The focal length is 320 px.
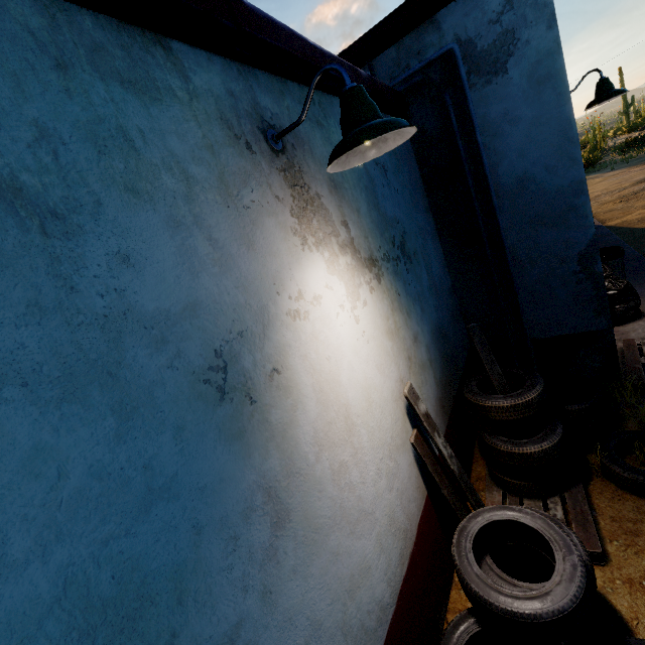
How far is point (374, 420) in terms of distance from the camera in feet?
7.06

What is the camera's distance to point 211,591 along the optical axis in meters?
1.09

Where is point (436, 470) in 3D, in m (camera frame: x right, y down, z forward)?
(0.90, 1.17, 2.55)

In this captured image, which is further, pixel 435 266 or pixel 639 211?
pixel 639 211

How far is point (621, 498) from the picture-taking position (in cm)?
283

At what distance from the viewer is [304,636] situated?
4.49 ft

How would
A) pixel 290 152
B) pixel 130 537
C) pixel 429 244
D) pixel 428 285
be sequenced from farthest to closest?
pixel 429 244
pixel 428 285
pixel 290 152
pixel 130 537

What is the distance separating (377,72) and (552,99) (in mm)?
2002

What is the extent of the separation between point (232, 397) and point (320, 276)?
943 mm

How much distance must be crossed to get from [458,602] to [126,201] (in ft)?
11.4

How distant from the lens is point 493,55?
3.45 meters

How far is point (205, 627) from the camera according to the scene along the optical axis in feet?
3.44

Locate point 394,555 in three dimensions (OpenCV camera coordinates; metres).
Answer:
(0.46, 1.48, 2.05)

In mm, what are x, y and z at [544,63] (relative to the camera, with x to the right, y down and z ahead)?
(2264, -2633, 3285)

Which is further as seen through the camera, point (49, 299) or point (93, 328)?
point (93, 328)

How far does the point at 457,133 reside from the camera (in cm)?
376

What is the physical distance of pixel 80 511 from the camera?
0.85m

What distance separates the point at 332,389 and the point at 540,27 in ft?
13.6

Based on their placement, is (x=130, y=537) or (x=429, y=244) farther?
(x=429, y=244)

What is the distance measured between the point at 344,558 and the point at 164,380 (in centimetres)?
133

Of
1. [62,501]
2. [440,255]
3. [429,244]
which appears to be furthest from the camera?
[440,255]

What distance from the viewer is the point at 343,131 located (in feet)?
5.08

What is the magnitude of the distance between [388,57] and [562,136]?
86.4 inches
